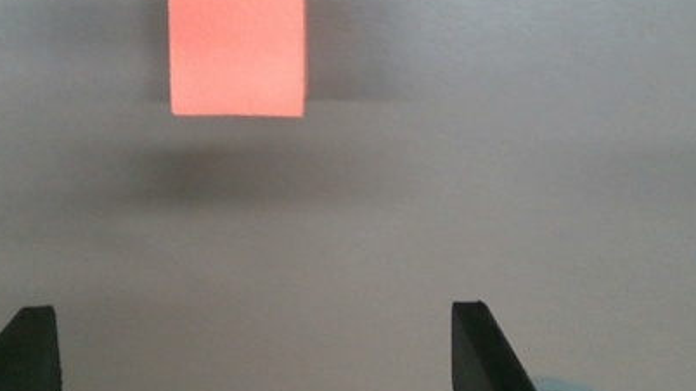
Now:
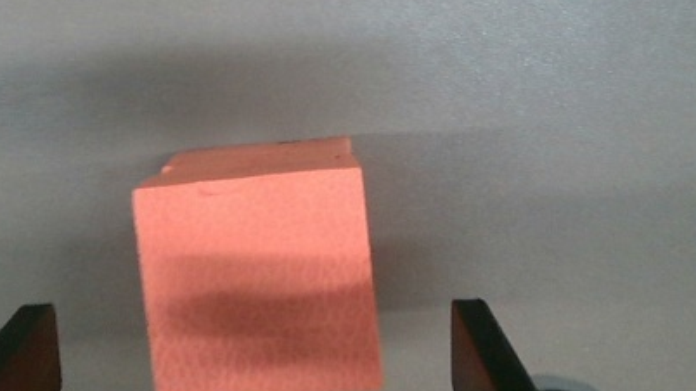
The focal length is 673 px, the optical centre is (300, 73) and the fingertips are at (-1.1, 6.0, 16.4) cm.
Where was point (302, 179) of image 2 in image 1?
out of view
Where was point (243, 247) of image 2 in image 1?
[228, 25]
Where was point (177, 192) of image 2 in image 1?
out of view
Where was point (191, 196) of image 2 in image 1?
out of view
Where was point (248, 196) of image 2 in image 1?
out of view
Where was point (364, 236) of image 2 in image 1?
[301, 31]
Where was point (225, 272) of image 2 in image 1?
[217, 39]
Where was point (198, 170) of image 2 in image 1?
out of view
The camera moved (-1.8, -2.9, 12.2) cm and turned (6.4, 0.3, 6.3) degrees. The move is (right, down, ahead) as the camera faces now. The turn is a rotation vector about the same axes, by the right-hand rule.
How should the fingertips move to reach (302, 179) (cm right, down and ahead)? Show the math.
Match in image 1: out of view, so can't triangulate
Estimated depth ~ 17.1 cm
Right of the camera = (x - centre x) * depth / focal length = (302 - 300) * 17.1 / 673 = 0.1 cm
Down from the camera = (y - centre y) * depth / focal length = (179 - 73) * 17.1 / 673 = 2.7 cm
From the fingertips = (right, down, depth) - fingertips = (0.1, 2.7, 17.1) - (-1.1, 6.0, 16.4) = (1.2, -3.3, 0.7) cm
Between the fingers? no
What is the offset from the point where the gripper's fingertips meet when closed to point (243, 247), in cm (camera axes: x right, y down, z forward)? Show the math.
Match in image 1: (228, 25)
Lens distortion: small
With the camera's turn undone = (228, 25) rotated by (-6.4, -0.3, -6.3) degrees = (224, 108)
Disparity in y = 108 - 247 = -139 px
Pixels from centre = 108 - 73 = 35 px
Depth = (focal length * move down - pixels from centre * move ahead) / disparity = (673 * (-2.9) - 35 * 12.2) / (-139) = (-1951.7 - 427) / (-139) = -2378.7 / (-139) = 17.1 cm
Right of the camera = (x - centre x) * depth / focal length = (243 - 300) * 17.1 / 673 = -1.4 cm
Down from the camera = (y - centre y) * depth / focal length = (247 - 73) * 17.1 / 673 = 4.4 cm
From the fingertips = (right, down, depth) - fingertips = (-1.4, 4.4, 17.1) - (-1.1, 6.0, 16.4) = (-0.3, -1.6, 0.7) cm
Between the fingers? maybe
